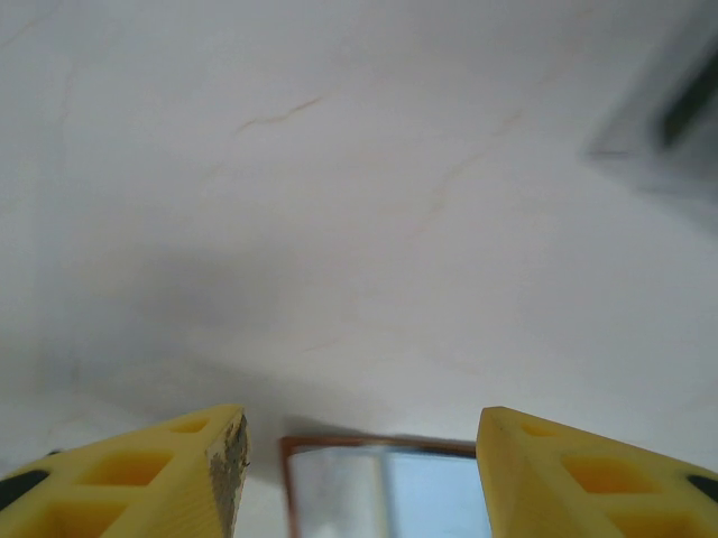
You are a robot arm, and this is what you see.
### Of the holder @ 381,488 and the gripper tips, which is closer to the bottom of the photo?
The holder @ 381,488 is nearer the bottom of the photo than the gripper tips.

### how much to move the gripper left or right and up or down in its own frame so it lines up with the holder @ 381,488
Go 14 mm right and 180 mm down.

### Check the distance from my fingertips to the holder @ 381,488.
217 mm from the fingertips.

